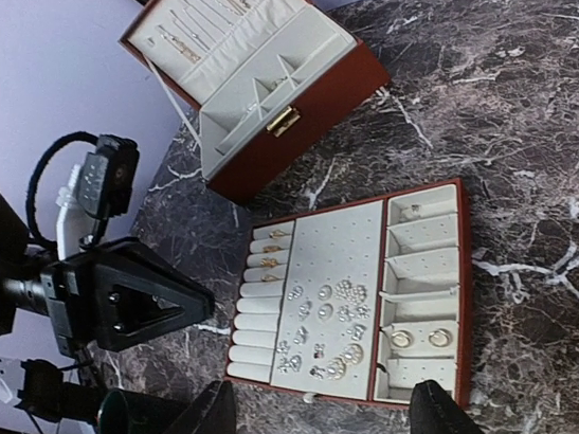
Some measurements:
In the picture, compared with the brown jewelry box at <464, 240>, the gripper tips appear lower.
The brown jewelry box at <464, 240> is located 16.2 cm from the end effector's fingertips.
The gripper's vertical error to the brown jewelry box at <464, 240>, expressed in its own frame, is 2.3 cm down.
